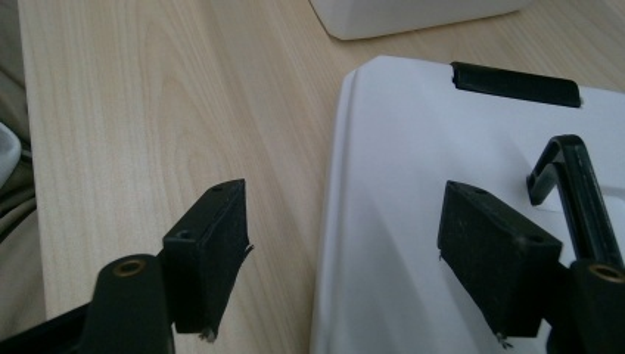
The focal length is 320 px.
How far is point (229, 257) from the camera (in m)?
0.082
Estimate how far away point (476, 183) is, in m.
0.141
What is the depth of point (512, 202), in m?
0.138
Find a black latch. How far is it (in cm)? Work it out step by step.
Pixel: (513, 83)
Endpoints: (454, 75), (577, 95)
Apparent size = sqrt((577 - 454)**2 + (95 - 75)**2) = 125 px
True size ~ 6.6 cm
Distance from the camera = focal length * true size / apparent size = 320 * 6.6 / 125 = 16.9 cm
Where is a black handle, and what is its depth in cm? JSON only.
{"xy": [572, 183], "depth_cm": 10.1}
